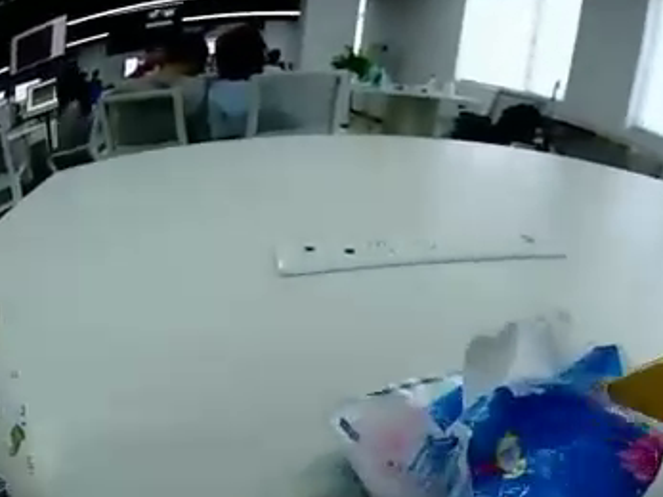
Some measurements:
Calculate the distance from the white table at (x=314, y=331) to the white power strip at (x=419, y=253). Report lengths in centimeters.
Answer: 14.3
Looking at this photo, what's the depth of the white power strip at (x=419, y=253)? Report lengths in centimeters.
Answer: 35.0
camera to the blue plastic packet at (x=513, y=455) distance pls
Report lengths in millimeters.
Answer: 116
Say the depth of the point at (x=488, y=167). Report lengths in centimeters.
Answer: 70.3
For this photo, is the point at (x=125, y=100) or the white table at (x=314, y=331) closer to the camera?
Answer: white table at (x=314, y=331)
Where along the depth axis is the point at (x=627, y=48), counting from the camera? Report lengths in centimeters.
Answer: 199.4
